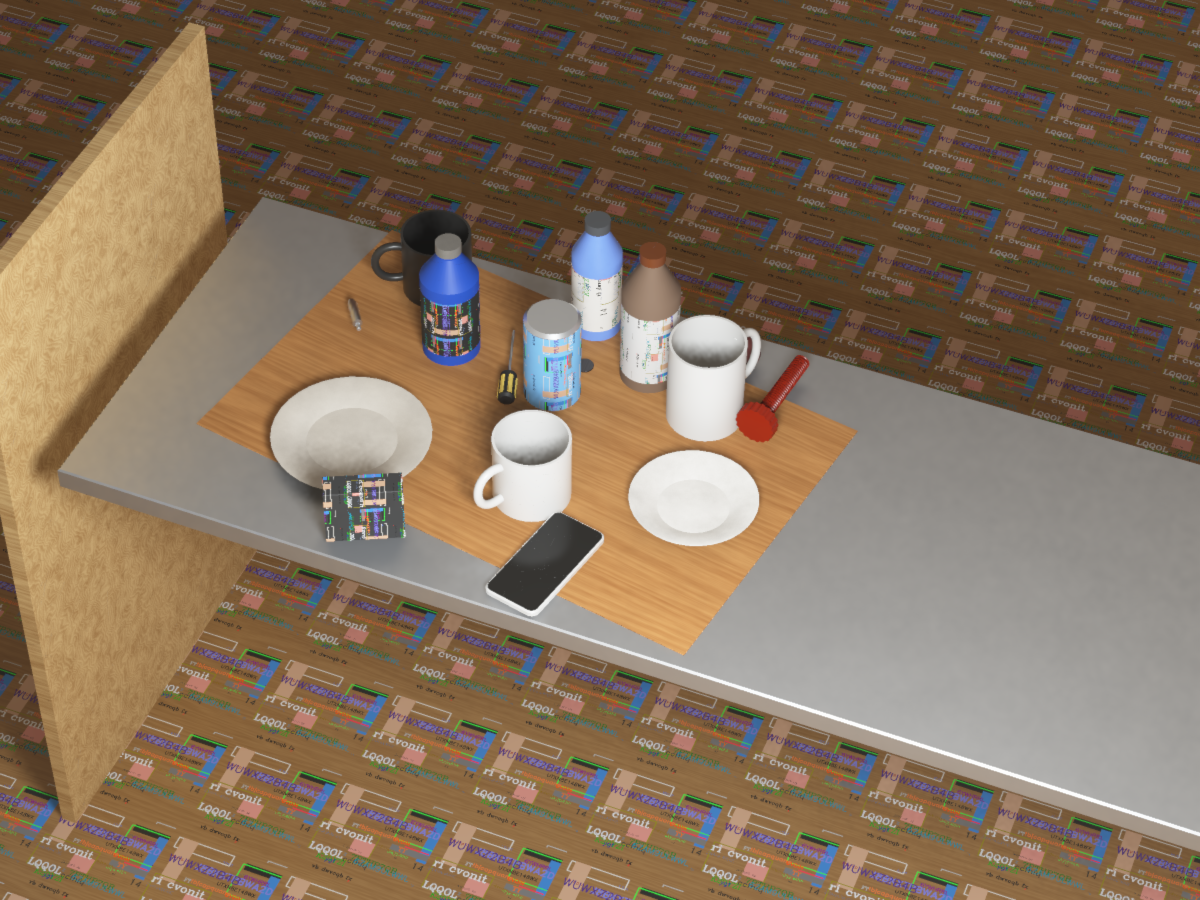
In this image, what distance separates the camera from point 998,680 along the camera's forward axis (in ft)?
9.813

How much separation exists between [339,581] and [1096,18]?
1794 mm

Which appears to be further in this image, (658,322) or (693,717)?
(693,717)

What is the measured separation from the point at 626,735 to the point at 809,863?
31.3 centimetres

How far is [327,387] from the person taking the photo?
3.261 m

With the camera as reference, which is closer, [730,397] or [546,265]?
[730,397]

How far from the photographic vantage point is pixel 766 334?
434.2cm

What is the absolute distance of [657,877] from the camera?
363.8 cm

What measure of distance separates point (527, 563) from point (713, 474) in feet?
0.809

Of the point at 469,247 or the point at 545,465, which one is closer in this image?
the point at 545,465

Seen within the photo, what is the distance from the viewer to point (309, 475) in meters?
3.165

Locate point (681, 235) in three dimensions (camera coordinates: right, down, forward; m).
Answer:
(0.129, -0.340, 4.498)

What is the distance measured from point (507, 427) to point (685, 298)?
1297 mm

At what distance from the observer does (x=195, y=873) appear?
363.2 centimetres

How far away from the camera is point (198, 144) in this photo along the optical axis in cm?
344.7

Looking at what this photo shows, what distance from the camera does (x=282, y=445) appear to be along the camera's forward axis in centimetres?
319.6

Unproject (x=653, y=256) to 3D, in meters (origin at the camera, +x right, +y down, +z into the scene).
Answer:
(0.060, -0.216, 3.160)
